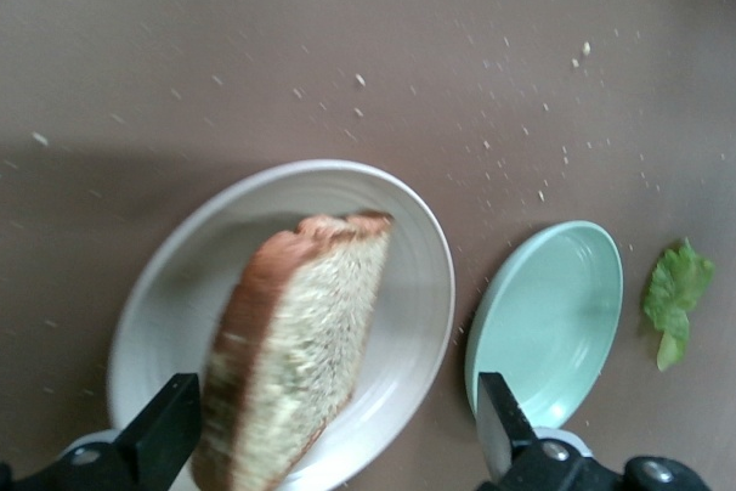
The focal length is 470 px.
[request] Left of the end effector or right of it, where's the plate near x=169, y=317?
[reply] left
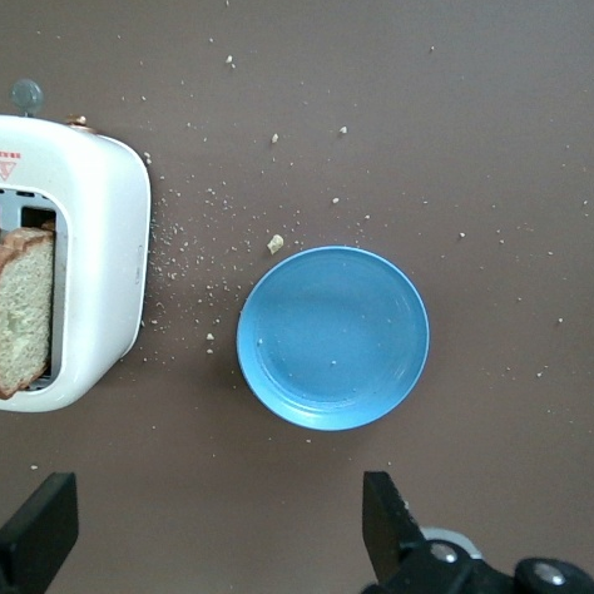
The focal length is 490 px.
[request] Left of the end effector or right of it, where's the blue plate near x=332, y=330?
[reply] right
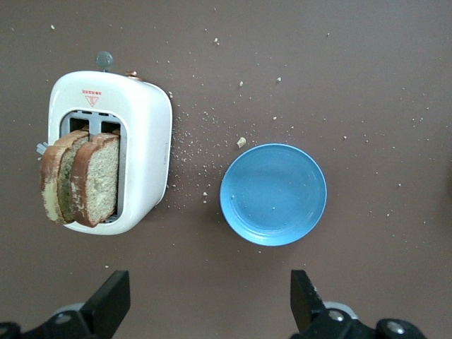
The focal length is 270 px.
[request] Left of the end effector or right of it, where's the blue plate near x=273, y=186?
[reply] right
